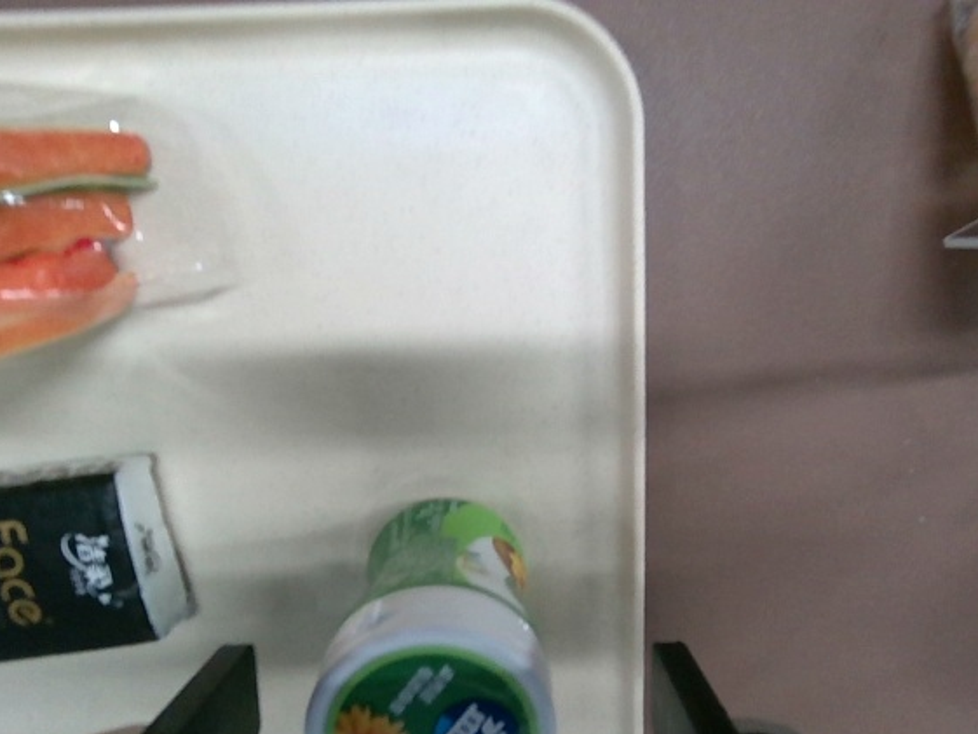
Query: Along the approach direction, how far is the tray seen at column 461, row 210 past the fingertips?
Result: 57 millimetres
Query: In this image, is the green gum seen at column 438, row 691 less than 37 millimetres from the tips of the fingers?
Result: Yes
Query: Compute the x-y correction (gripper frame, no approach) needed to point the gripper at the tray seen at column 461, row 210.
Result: Left by 3 millimetres, up by 109 millimetres
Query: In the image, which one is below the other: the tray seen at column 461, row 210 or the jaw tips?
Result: The jaw tips
